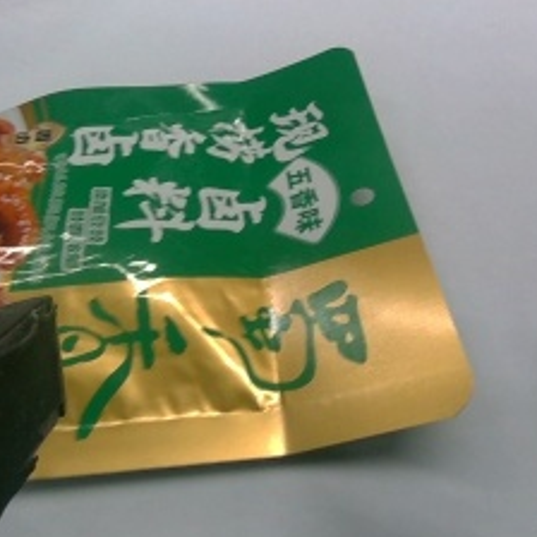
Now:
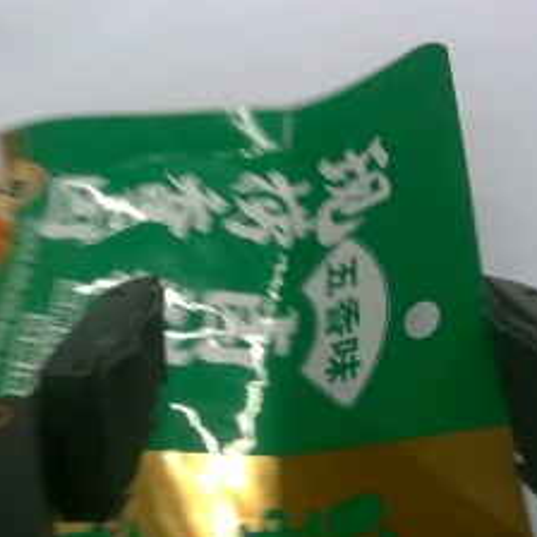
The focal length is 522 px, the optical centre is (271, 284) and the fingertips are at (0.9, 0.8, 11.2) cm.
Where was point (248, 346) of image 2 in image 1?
[233, 218]
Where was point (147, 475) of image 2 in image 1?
[173, 295]
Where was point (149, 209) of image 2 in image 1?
[150, 143]
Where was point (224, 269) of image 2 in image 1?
[209, 176]
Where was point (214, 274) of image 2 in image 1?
[203, 179]
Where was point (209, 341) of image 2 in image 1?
[204, 216]
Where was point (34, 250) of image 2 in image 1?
[65, 172]
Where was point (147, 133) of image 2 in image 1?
[138, 98]
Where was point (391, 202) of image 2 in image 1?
[329, 138]
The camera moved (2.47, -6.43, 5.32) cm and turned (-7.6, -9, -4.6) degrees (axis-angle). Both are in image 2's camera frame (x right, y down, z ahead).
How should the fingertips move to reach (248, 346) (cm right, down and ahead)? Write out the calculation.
In image 1: (233, 218)
Lens distortion: small
With the camera's turn undone = (233, 218) rotated by (7.6, 9, 4.6) degrees = (324, 146)
Shift in y = 146 − 346 = -200 px
Pixels from centre = 146 − 284 = -138 px
Depth = (focal length × move down − pixels from centre × move ahead) / shift = (522 × (-6.43) − (-138) × 5.32) / (-200) = (-3356.46 − (-734.16)) / (-200) = -2622.3 / (-200) = 13.1 cm
Right of the camera = (x − centre x) × depth / focal length = (248 − 271) × 13.1 / 522 = -0.6 cm
Down from the camera = (y − centre y) × depth / focal length = (346 − 284) × 13.1 / 522 = 1.6 cm
Offset = (right, down, depth) − fingertips = (-0.6, 1.6, 13.1) − (0.9, 0.8, 11.2) = (-1.5, 0.8, 1.9) cm
Between the fingers? no
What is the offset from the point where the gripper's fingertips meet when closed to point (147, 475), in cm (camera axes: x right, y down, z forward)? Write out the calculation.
In image 1: (173, 295)
Lens distortion: small
With the camera's turn undone = (173, 295) rotated by (7.6, 9, 4.6) degrees = (258, 221)
Shift in y = 221 − 475 = -254 px
Pixels from centre = 221 − 284 = -63 px
Depth = (focal length × move down − pixels from centre × move ahead) / shift = (522 × (-6.43) − (-63) × 5.32) / (-254) = (-3356.46 − (-335.16)) / (-254) = -3021.3 / (-254) = 11.9 cm
Right of the camera = (x − centre x) × depth / focal length = (147 − 271) × 11.9 / 522 = -2.8 cm
Down from the camera = (y − centre y) × depth / focal length = (475 − 284) × 11.9 / 522 = 4.4 cm
Offset = (right, down, depth) − fingertips = (-2.8, 4.4, 11.9) − (0.9, 0.8, 11.2) = (-3.7, 3.6, 0.7) cm
Between the fingers? no
